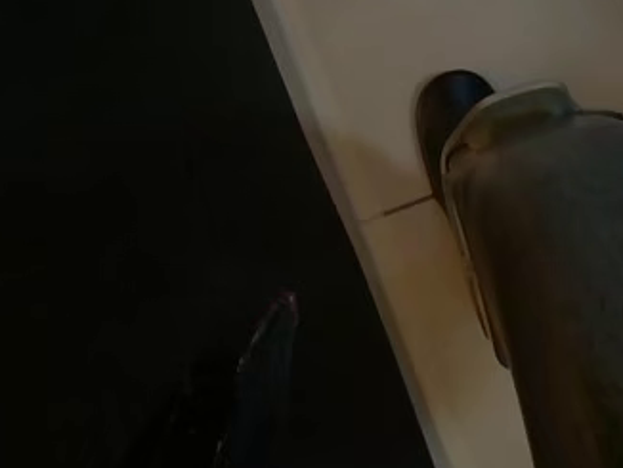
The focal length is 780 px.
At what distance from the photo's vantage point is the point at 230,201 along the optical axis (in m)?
0.594

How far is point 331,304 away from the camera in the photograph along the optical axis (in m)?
0.598

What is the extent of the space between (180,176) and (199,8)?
0.405ft

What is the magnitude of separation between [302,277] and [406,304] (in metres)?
0.082

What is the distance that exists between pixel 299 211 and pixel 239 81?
0.345 feet

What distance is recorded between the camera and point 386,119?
588 mm

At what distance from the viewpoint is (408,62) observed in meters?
0.584

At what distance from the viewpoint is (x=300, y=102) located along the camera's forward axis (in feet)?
1.931

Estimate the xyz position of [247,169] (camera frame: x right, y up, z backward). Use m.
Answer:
(-0.046, 0.049, -0.593)

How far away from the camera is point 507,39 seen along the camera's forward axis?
57.8cm

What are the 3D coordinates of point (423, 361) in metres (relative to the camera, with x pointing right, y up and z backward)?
(0.088, -0.100, -0.603)

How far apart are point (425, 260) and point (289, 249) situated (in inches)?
4.11

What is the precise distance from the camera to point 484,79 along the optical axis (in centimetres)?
58.2

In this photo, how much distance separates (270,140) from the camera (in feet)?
1.937

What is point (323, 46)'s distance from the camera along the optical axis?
1.918 feet

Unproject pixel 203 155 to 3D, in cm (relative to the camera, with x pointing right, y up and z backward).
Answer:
(-7.8, 5.8, -59.3)
